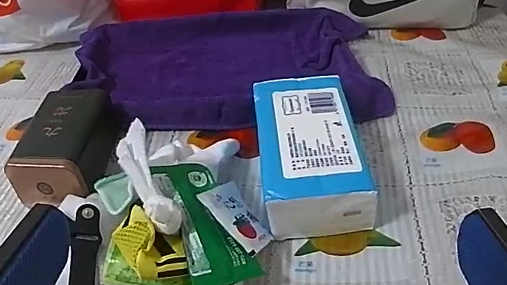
If the wrist camera rolled 180 degrees about its lens axis, on which side of the green plastic wipes pack seen at [215, 254] would the blue tissue pack seen at [319, 184] appear, right or left? Return JSON.

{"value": "left"}

To approach the green plastic wipes pack seen at [215, 254] from the side facing the blue tissue pack seen at [319, 184], do I come in from the left or right, in the camera view? Return JSON.

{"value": "right"}

